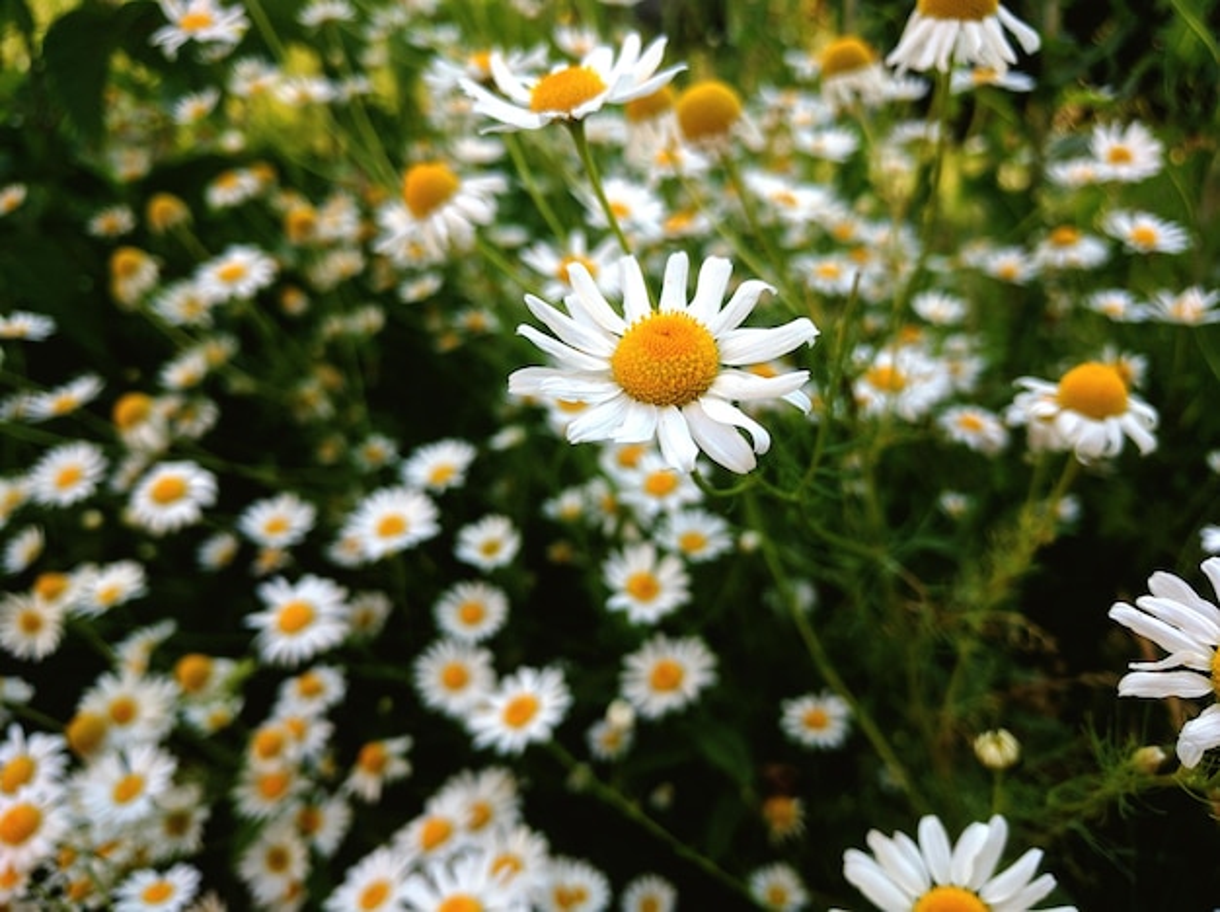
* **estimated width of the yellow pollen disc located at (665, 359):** 14 millimeters
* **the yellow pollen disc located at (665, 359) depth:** 172 millimeters
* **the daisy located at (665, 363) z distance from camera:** 172 millimeters
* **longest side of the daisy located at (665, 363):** 37 millimeters
